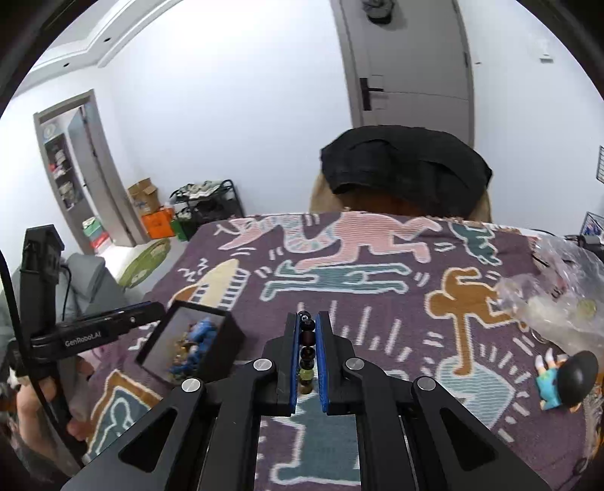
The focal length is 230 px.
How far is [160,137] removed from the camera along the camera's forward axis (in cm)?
165.8

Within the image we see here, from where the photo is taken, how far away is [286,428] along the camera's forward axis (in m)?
0.20

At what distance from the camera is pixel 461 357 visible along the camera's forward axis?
21.7 cm

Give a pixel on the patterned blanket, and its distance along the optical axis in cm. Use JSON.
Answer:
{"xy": [378, 287], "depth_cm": 33.4}

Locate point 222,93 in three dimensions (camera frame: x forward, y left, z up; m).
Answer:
(1.353, 0.631, 1.262)

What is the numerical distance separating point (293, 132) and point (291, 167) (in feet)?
0.91

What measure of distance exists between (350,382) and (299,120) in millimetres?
1694

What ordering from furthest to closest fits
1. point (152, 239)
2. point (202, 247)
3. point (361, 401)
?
point (152, 239), point (202, 247), point (361, 401)

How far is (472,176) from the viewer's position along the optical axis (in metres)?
0.45

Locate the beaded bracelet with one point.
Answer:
[307, 346]

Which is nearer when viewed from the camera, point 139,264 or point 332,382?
point 332,382

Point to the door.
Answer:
(408, 57)

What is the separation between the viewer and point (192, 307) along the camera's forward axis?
0.29 meters

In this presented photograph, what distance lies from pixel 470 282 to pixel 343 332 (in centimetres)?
21.9

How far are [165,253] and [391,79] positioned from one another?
2.43 meters

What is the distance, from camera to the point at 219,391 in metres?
0.07

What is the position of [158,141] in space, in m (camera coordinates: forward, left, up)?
(1.684, 1.411, 1.140)

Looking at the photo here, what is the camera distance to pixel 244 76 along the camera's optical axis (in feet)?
4.09

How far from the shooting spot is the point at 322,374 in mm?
76

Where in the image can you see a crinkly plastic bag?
[559, 298]
